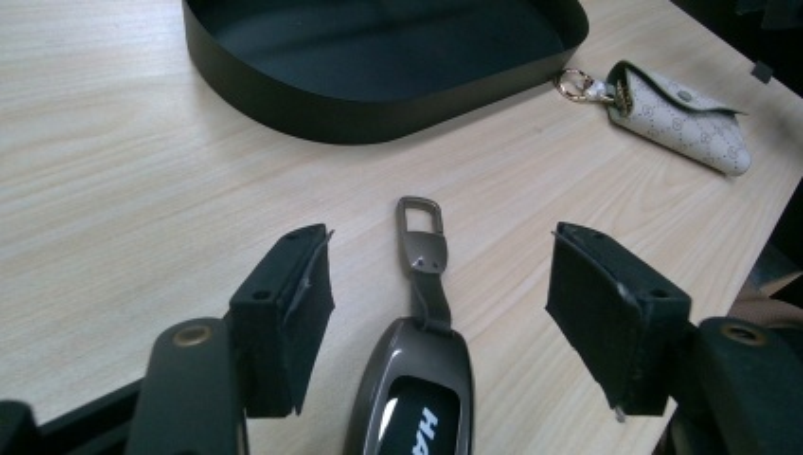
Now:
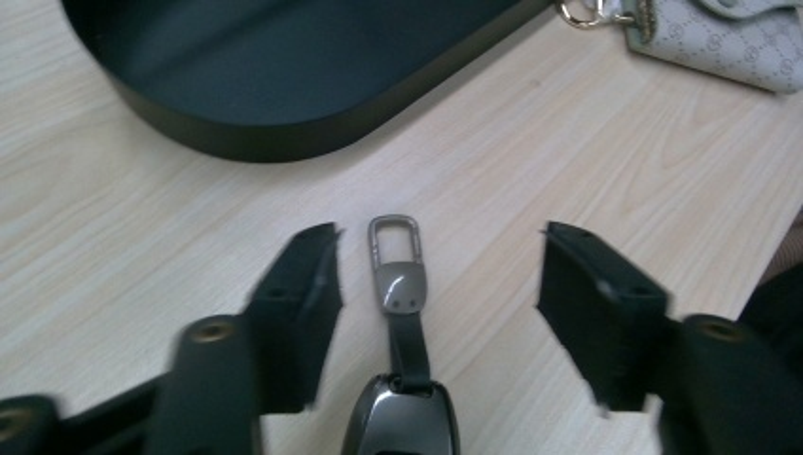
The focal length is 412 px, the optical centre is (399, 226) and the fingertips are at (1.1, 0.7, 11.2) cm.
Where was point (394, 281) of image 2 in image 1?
[419, 246]
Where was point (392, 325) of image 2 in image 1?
[416, 280]
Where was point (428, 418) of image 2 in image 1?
[449, 356]
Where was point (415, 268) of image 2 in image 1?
[437, 239]
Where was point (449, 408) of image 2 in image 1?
[467, 354]
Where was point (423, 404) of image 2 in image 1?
[444, 343]
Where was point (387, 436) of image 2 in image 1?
[410, 364]
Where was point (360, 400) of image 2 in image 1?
[384, 338]
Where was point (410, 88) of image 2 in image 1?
[441, 105]
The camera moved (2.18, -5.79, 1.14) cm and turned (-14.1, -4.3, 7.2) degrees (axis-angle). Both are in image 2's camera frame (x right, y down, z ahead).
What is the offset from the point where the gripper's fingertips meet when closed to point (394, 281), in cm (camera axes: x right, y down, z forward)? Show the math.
Match in image 1: (419, 246)
Lens distortion: small
Corrected for the turn = (419, 246) rotated by (14.1, 4.3, -7.2) degrees = (447, 139)
Shift in y = 139 - 281 = -142 px
Pixels from centre = 139 - 226 = -87 px
Depth = (focal length · move down - pixels from centre · move ahead) / shift = (412 · (-5.79) - (-87) · 1.14) / (-142) = (-2385.48 - (-99.18)) / (-142) = -2286.3 / (-142) = 16.1 cm
Right of the camera = (x - centre x) · depth / focal length = (394 - 399) · 16.1 / 412 = -0.2 cm
Down from the camera = (y - centre y) · depth / focal length = (281 - 226) · 16.1 / 412 = 2.1 cm
Offset = (right, down, depth) - fingertips = (-0.2, 2.1, 16.1) - (1.1, 0.7, 11.2) = (-1.3, 1.4, 4.9) cm
Is that point where the fingertips would close? no
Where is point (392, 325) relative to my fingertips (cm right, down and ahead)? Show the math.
Match in image 1: (416, 280)
Lens distortion: small
Corrected for the turn = (416, 280) rotated by (14.1, 4.3, -7.2) degrees = (447, 174)
Shift in y = 174 - 325 = -151 px
Pixels from centre = 174 - 226 = -52 px
Depth = (focal length · move down - pixels from centre · move ahead) / shift = (412 · (-5.79) - (-52) · 1.14) / (-151) = (-2385.48 - (-59.28)) / (-151) = -2326.2 / (-151) = 15.4 cm
Right of the camera = (x - centre x) · depth / focal length = (392 - 399) · 15.4 / 412 = -0.3 cm
Down from the camera = (y - centre y) · depth / focal length = (325 - 226) · 15.4 / 412 = 3.7 cm
Offset = (right, down, depth) - fingertips = (-0.3, 3.7, 15.4) - (1.1, 0.7, 11.2) = (-1.4, 3.0, 4.2) cm
Is that point where the fingertips would close? no
